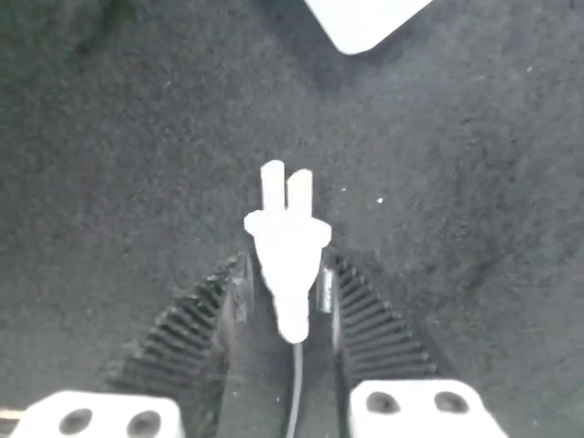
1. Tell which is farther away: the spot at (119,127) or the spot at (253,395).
the spot at (253,395)
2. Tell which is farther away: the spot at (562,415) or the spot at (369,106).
the spot at (562,415)
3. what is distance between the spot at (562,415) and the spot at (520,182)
about 100 millimetres
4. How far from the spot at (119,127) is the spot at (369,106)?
about 68 millimetres
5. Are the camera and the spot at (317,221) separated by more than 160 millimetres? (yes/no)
no
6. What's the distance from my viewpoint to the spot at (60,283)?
about 126 millimetres
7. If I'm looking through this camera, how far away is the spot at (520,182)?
about 124 millimetres
